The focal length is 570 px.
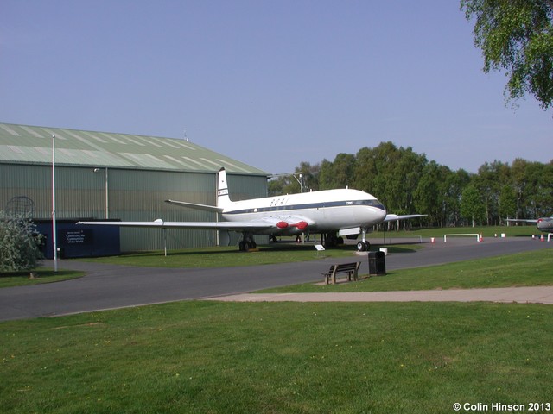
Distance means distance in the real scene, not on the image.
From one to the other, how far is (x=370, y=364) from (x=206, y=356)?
236 centimetres

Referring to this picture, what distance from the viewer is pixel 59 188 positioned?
43438 mm

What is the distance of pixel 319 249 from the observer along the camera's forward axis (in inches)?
1555

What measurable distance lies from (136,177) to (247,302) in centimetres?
3524

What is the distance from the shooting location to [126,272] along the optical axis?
88.3 ft

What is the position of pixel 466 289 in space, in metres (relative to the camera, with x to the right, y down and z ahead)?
(5.08, 2.21, 15.18)

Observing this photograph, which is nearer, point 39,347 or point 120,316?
point 39,347

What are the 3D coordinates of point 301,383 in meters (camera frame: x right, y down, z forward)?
(0.30, 2.05, 6.57)

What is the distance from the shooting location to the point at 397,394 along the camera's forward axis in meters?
6.11

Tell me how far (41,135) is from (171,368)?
48.7 meters

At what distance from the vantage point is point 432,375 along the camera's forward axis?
6648 mm

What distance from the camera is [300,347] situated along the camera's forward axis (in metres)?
8.31

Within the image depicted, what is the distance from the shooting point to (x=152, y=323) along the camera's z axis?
39.7 feet

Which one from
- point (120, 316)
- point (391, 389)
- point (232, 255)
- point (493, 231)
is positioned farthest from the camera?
point (493, 231)

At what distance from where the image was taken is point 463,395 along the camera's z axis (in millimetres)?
5973

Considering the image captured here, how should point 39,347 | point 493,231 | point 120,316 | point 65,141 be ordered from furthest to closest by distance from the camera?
point 493,231
point 65,141
point 120,316
point 39,347

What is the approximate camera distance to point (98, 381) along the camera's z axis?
280 inches

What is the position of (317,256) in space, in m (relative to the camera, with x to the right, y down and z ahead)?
(2.49, 3.02, 34.44)

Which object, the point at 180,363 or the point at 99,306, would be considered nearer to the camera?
the point at 180,363

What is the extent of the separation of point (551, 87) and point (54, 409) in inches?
587

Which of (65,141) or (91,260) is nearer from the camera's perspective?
(91,260)

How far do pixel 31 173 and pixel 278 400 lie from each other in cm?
4080

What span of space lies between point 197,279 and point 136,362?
15062 millimetres
